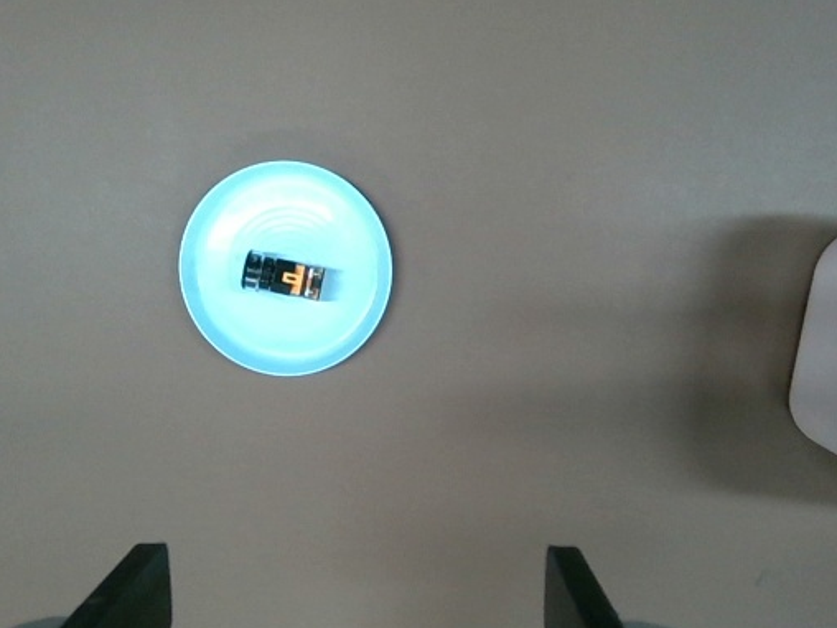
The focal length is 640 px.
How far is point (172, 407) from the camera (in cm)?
59.2
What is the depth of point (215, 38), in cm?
54.6
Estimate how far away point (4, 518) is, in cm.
61.1
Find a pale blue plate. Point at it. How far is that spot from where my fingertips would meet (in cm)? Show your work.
Where the fingertips would meet: pixel (357, 581), depth ≈ 16.4 cm
Pale blue plate: pixel (290, 210), depth ≈ 55.7 cm
Forward = object depth - fingertip depth = 55.7 - 16.4 = 39.3 cm
Right of the fingertips ≈ -8.3 cm
Down from the fingertips ≈ -17.6 cm
Distance = √(forward² + right² + down²) = √(39.3² + (-8.3)² + (-17.6)²) = 43.9 cm
